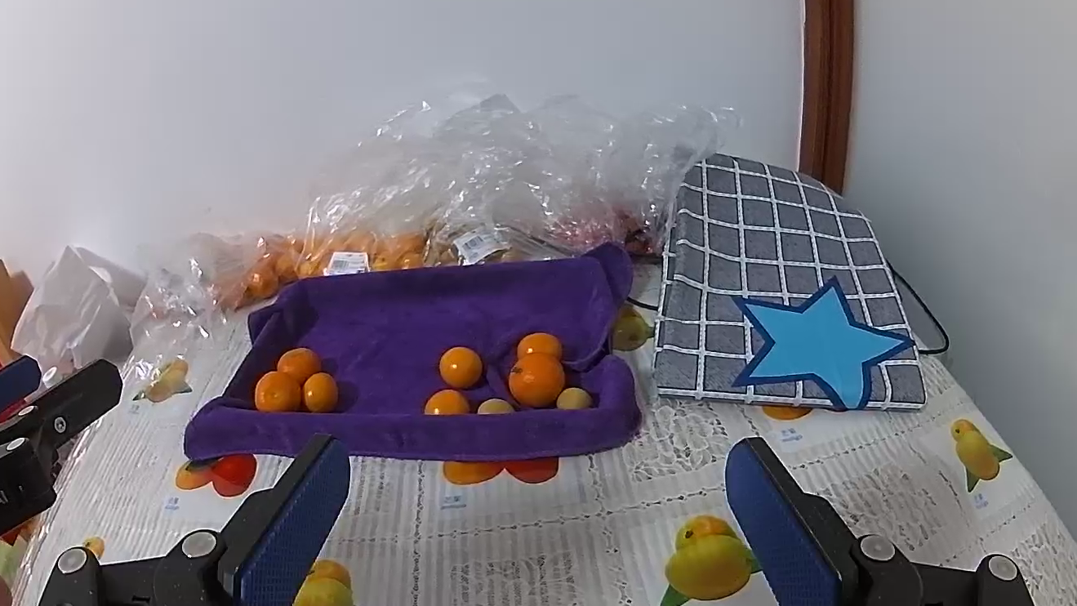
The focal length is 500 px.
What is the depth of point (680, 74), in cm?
58.8
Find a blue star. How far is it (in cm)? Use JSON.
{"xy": [816, 341], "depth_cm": 37.6}
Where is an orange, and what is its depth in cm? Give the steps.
Position in the image: (539, 375)
Endpoints: (511, 370), (562, 390)
Size in pixels = √((562 − 511)² + (390 − 370)²) = 55 px
Real size ≈ 4.0 cm
Distance = focal length × real size ÷ size in pixels = 500 × 4.0 ÷ 55 = 36.4 cm
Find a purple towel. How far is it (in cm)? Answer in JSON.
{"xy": [380, 331], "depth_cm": 48.4}
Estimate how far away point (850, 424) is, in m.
0.326
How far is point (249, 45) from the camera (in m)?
0.500
